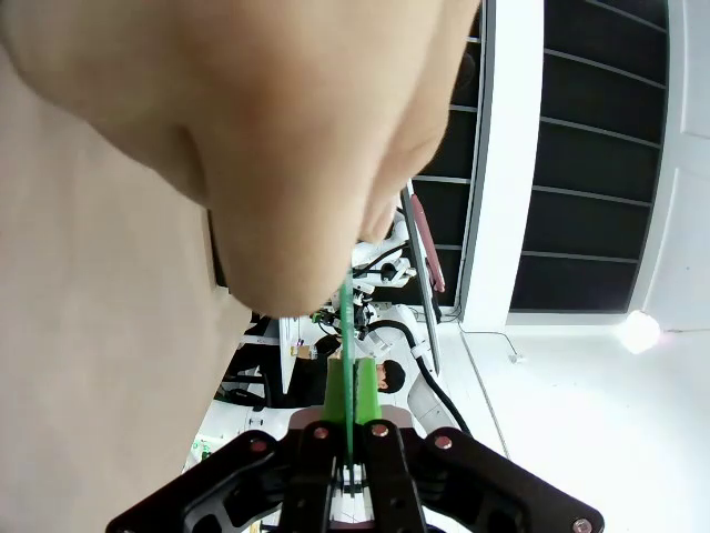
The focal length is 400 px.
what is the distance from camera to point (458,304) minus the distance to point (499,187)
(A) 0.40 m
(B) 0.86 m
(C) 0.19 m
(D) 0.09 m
B

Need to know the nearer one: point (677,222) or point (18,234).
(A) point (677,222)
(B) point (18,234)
B

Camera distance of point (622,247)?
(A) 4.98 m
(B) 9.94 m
A

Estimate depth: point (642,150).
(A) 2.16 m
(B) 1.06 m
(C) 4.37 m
C

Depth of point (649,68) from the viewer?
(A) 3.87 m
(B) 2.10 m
A

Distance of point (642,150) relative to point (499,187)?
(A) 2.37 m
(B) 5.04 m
A

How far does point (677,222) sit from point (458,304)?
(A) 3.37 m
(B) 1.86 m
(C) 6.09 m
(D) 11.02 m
A

